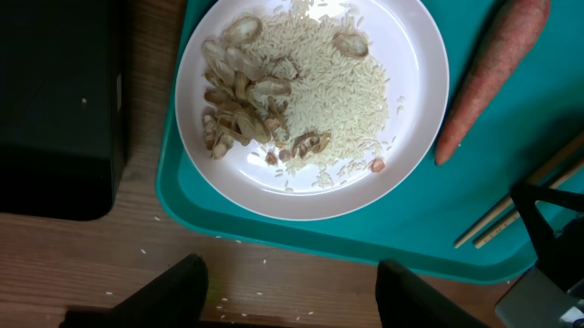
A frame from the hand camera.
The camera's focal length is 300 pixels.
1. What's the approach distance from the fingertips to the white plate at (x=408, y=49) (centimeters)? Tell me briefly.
Approx. 14.4 cm.
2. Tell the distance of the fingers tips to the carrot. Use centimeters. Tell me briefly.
Around 20.3 cm to the carrot.
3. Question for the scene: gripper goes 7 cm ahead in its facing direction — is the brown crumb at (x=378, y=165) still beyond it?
Yes
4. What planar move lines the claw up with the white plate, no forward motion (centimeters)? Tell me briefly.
It needs 7.9 cm to the right and 5.4 cm up.
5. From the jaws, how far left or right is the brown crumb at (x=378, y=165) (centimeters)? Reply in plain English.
Roughly 7.2 cm to the right for the brown crumb at (x=378, y=165).
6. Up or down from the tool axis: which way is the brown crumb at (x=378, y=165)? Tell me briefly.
Move down.
